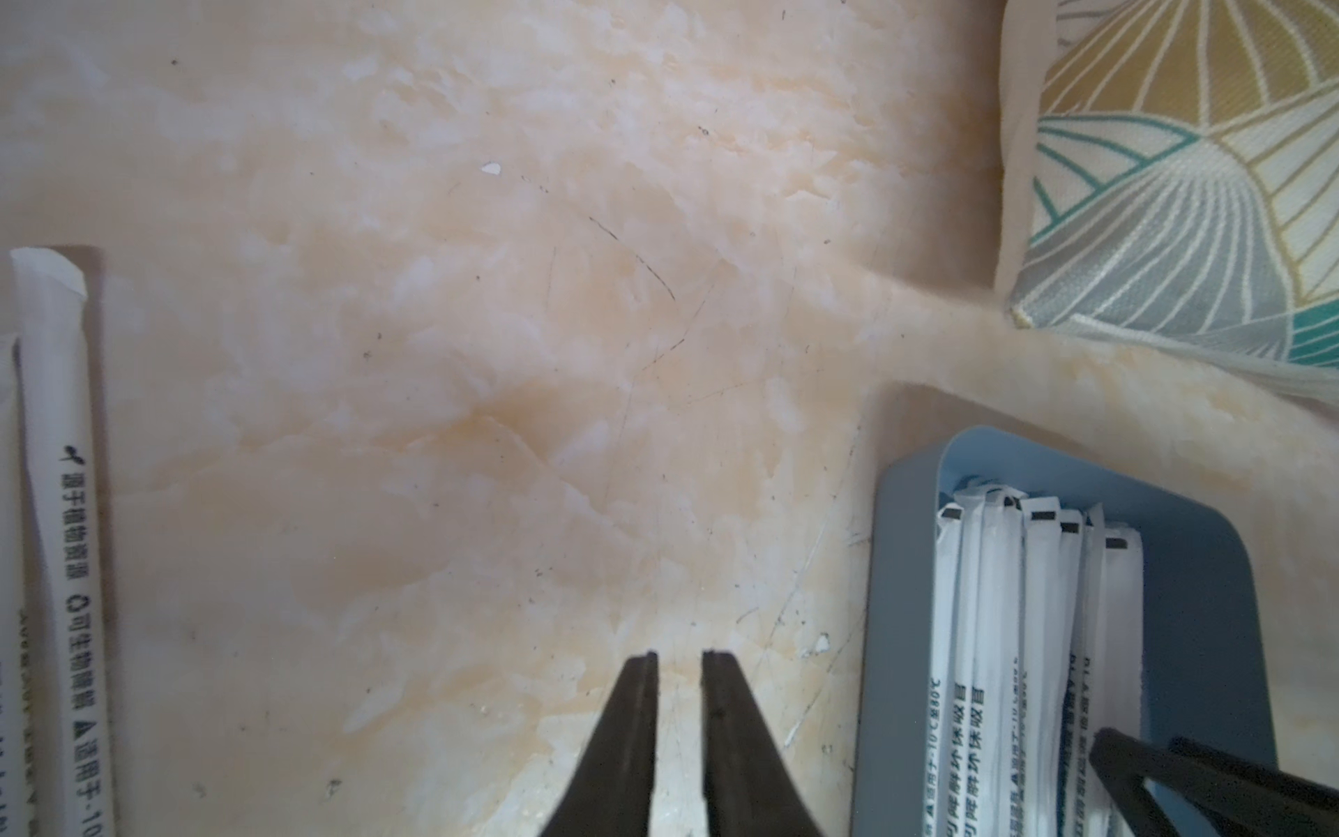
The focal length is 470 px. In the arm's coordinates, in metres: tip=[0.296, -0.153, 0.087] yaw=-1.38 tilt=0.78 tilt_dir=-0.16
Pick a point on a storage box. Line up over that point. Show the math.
Storage box: at (1206, 690)
Where the gripper would land: (605, 622)
Offset right in the picture ≈ 0.287 m
Offset up in the picture ≈ -0.039 m
Picture right, in the arm's axes = (cos(yaw), sin(yaw)) = (cos(-1.38), sin(-1.38)) = (0.190, -0.982)
Picture up, in the arm's axes = (-sin(yaw), cos(yaw)) = (0.982, 0.190)
Move = offset right × picture right + offset up × picture up = 0.287 × (0.190, -0.982) + (-0.039) × (0.982, 0.190) = (0.016, -0.289) m
Target = tip + move = (0.296, -0.153) + (0.016, -0.289) = (0.312, -0.442) m
Length of the move = √(0.016² + (-0.289)²) = 0.289 m
Lined up already (within 0.02 m)? 0.289 ≥ 0.02, so no
